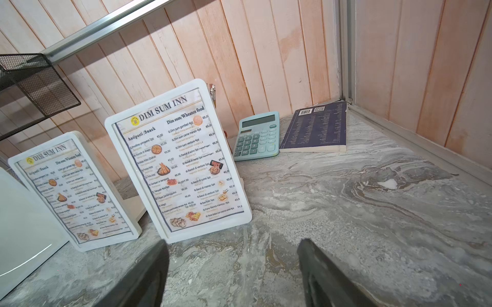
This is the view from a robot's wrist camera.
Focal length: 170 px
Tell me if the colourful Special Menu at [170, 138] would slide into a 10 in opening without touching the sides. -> yep
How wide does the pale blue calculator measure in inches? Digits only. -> 4.7
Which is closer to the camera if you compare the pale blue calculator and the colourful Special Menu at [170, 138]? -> colourful Special Menu
